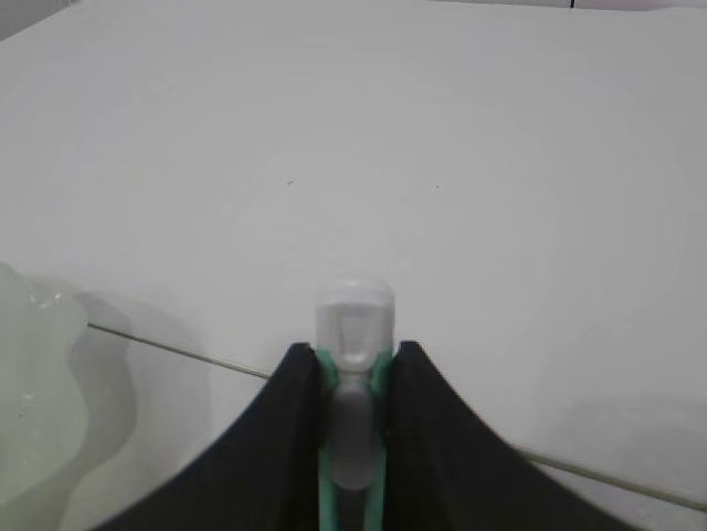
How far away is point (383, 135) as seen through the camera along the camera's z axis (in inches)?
18.78

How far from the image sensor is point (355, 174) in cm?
43.8

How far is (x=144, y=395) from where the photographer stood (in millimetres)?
302

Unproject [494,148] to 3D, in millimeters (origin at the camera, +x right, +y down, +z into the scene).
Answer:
(114, -78, 447)

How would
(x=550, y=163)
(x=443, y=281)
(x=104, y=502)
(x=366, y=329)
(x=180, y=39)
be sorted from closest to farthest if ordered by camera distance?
(x=366, y=329)
(x=104, y=502)
(x=443, y=281)
(x=550, y=163)
(x=180, y=39)

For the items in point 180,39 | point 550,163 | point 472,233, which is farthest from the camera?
point 180,39

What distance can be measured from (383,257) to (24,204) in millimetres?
304

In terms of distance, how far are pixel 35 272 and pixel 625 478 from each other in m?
0.383

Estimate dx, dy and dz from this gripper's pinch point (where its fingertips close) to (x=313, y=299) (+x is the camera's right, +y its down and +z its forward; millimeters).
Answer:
(-26, 9, 221)

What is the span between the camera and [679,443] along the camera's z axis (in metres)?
0.255

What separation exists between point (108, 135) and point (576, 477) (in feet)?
1.569

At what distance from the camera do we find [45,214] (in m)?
0.435

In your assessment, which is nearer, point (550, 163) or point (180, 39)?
point (550, 163)

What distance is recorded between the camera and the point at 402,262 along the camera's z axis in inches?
14.13

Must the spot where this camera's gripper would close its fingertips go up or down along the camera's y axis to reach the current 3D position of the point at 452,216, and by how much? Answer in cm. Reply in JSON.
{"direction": "up", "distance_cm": 4.5}

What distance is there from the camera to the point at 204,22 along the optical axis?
0.717 meters

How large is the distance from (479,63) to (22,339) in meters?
0.470

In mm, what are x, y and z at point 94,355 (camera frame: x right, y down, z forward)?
(-155, 66, 325)

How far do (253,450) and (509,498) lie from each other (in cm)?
3.4

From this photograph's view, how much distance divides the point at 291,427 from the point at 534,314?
26.2 centimetres

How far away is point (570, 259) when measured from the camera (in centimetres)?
34.7

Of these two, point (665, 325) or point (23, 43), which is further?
point (23, 43)

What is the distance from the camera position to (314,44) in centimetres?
63.4

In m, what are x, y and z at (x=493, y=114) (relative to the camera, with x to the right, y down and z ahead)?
(0.123, -0.116, 0.486)

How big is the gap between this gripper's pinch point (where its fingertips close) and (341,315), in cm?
1.5

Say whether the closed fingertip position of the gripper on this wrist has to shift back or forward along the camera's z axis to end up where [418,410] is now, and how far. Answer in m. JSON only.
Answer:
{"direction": "back", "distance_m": 0.034}
